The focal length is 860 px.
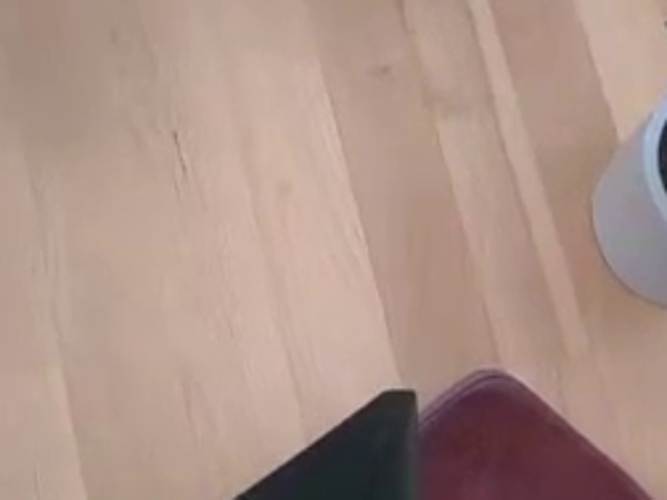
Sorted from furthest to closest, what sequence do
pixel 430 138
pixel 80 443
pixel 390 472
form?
pixel 430 138, pixel 80 443, pixel 390 472

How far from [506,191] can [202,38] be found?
0.545 feet

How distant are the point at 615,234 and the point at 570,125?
7.1cm

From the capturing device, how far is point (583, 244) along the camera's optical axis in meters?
0.42

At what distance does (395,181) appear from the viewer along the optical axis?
0.42 m

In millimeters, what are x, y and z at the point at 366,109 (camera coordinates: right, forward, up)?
(18, 435, 69)

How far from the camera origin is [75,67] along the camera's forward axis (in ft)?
1.43

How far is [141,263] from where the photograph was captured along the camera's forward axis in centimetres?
40.8

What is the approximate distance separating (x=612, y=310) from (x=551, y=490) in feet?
0.31

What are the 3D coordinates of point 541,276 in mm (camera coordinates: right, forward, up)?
(102, 411, -13)

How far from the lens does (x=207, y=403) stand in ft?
1.28

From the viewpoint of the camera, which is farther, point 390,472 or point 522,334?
point 522,334

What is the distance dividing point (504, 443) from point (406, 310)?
0.08 meters

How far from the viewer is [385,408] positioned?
9.7 cm

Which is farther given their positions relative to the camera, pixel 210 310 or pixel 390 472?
pixel 210 310

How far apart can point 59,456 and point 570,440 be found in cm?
22.1

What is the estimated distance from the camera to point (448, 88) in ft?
1.44

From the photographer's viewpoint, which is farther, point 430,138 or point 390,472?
point 430,138

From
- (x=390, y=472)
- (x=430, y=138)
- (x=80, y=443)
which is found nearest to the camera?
(x=390, y=472)

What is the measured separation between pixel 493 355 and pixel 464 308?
2.7 cm

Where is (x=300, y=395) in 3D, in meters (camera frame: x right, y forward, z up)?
(-0.013, 0.392, -0.066)

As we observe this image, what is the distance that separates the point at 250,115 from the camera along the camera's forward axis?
0.43m

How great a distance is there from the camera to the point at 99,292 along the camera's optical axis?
40.3 centimetres
